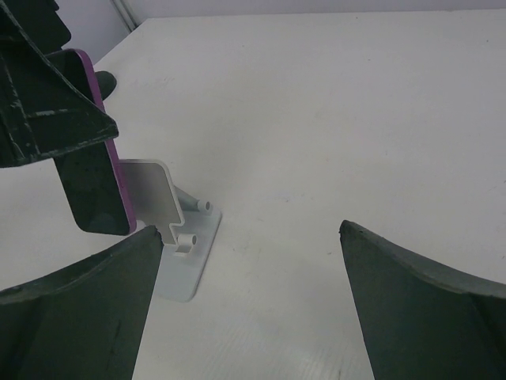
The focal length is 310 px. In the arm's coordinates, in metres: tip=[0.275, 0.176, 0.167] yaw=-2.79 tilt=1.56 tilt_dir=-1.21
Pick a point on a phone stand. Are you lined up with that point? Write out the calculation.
Phone stand: at (152, 190)
Going straight down, the gripper lands at: (302, 321)
Error right in the picture ≈ -0.107 m
Error up in the picture ≈ 0.091 m
Picture right, in the arm's axes = (cos(yaw), sin(yaw)) = (cos(-2.79), sin(-2.79)) = (-0.939, -0.344)
Picture up, in the arm's axes = (-sin(yaw), cos(yaw)) = (0.344, -0.939)
Move = error right · picture right + error up · picture up = -0.107 · (-0.939, -0.344) + 0.091 · (0.344, -0.939) = (0.132, -0.049) m
Target = tip + move = (0.275, 0.176) + (0.132, -0.049) = (0.407, 0.127) m
Distance to move = √(0.132² + (-0.049)²) = 0.141 m
Lined up (within 0.02 m)? 0.141 ≥ 0.02, so no
